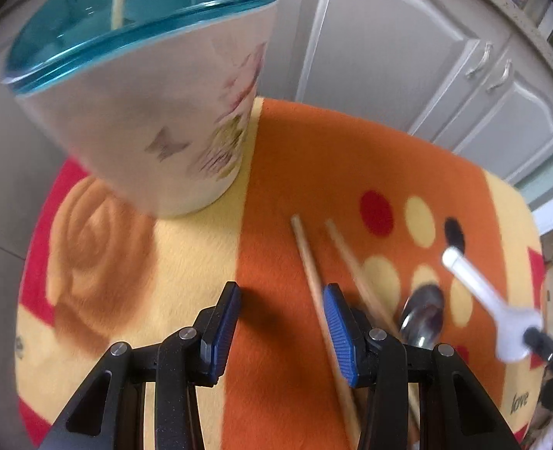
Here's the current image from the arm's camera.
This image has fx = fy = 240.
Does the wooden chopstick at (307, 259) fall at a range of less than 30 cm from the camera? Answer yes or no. yes
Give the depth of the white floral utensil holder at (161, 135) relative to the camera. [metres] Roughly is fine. about 0.07 m
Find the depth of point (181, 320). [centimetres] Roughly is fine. about 12 cm
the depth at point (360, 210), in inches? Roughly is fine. about 6 in
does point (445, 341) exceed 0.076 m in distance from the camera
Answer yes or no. yes
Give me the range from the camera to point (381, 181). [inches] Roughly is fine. about 7 in
